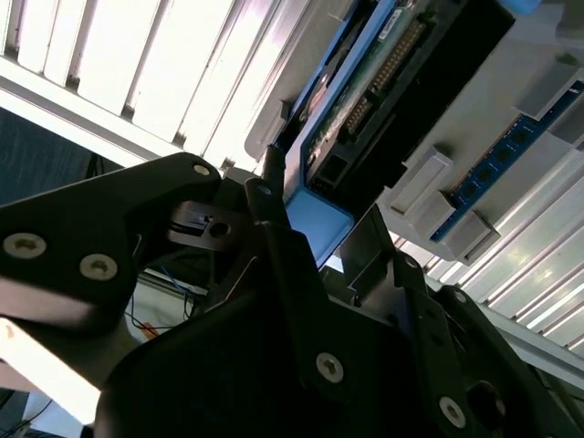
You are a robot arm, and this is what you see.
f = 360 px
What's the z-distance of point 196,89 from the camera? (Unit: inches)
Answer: Roughly 9.8 in.
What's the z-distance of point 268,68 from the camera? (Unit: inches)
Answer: Roughly 9.5 in.
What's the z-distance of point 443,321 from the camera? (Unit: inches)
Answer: Roughly 3.6 in.
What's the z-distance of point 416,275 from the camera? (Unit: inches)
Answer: Roughly 4.5 in.
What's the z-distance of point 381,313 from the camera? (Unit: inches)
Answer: Roughly 4.1 in.
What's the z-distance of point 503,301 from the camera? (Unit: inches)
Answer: Roughly 13.5 in.
